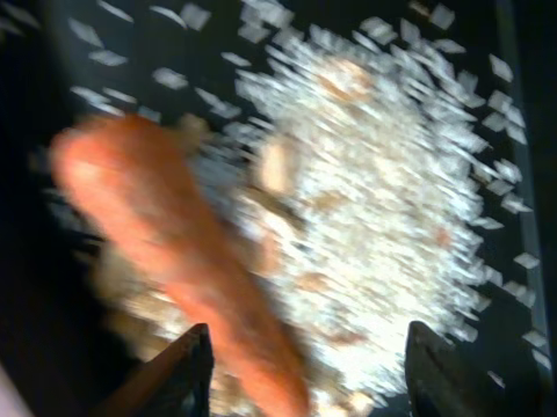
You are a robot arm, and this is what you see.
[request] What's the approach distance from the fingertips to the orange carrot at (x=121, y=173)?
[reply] 0.018 meters
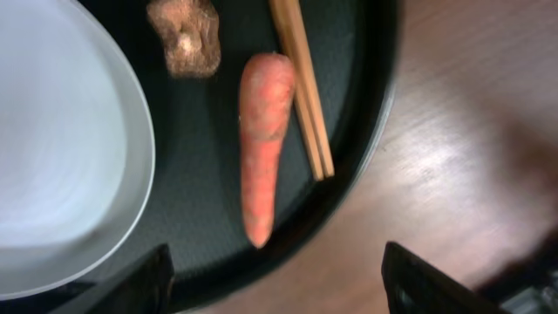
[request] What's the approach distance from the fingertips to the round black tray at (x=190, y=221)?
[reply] 0.086 meters
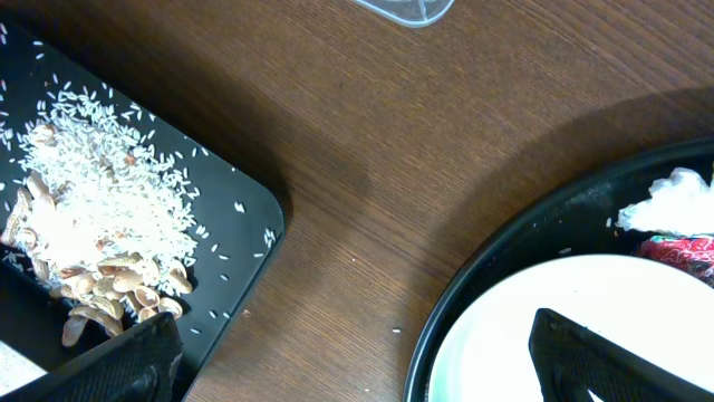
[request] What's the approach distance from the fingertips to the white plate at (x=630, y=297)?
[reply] 0.098 meters
